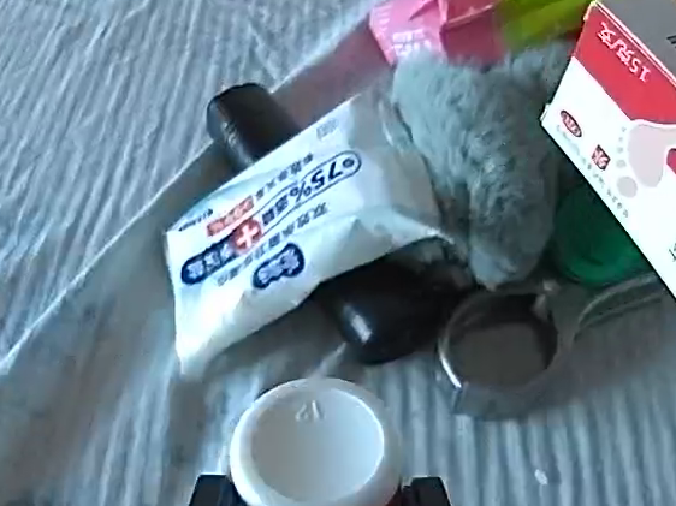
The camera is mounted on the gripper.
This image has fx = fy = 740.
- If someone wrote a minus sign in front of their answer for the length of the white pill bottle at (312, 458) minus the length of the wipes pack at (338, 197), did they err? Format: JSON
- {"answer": "no"}
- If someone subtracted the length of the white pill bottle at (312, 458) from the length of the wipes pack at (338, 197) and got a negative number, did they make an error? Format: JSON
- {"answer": "yes"}
